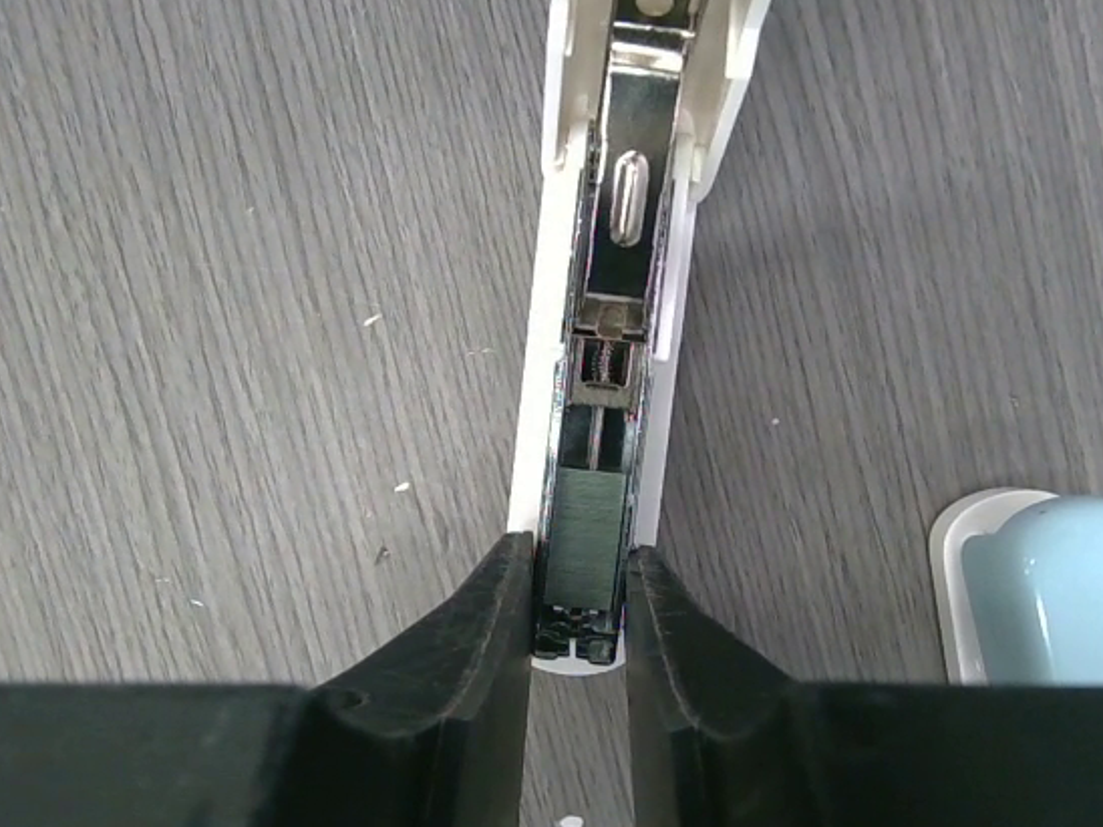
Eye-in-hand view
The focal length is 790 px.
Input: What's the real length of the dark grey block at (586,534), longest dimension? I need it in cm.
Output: 2.4
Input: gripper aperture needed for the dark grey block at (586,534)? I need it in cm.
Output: 1.2
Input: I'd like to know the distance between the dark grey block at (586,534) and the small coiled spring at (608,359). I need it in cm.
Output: 3.0
